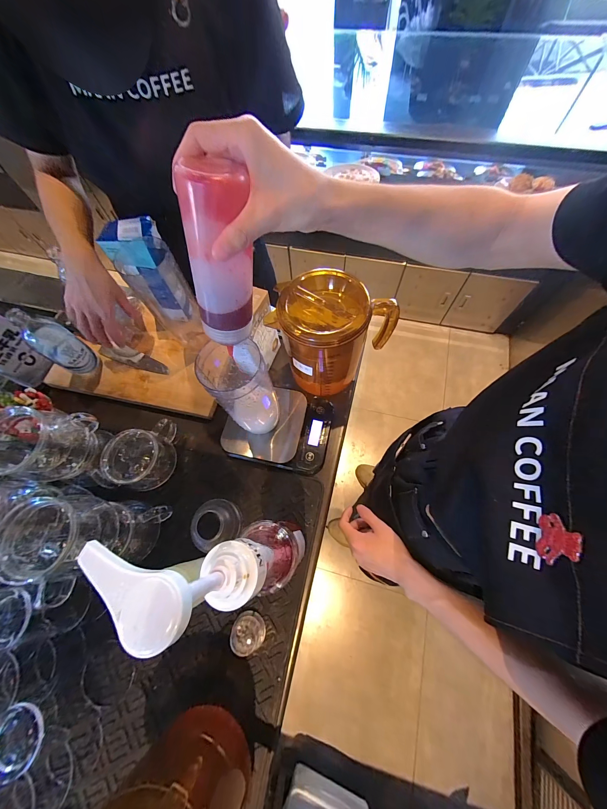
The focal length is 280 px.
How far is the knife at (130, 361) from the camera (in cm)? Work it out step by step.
Edges: (100, 348), (168, 371)
Real size across the line of sight: about 16.2 cm
Size in pixels = sqrt((168 - 100)^2 + (371 - 348)^2) = 72 px
Depth = focal length * real size / size in pixels = 280 * 16.2 / 72 = 63.0 cm
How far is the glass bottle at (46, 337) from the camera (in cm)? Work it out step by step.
Edges: (10, 309), (94, 371)
Real size across the line of sight: about 20.9 cm
Size in pixels = sqrt((94 - 10)^2 + (371 - 309)^2) = 104 px
Depth = focal length * real size / size in pixels = 280 * 20.9 / 104 = 56.3 cm
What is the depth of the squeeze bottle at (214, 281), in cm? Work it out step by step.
Edges: (210, 156), (218, 343)
Real size across the line of sight: about 18.0 cm
Size in pixels = sqrt((218 - 210)^2 + (343 - 156)^2) = 187 px
Depth = focal length * real size / size in pixels = 280 * 18.0 / 187 = 27.0 cm
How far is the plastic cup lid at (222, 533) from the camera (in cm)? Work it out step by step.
Edges: (190, 538), (239, 510)
Real size across the line of sight: about 9.9 cm
Size in pixels = sqrt((239 - 190)^2 + (538 - 510)^2) = 56 px
Depth = focal length * real size / size in pixels = 280 * 9.9 / 56 = 49.5 cm
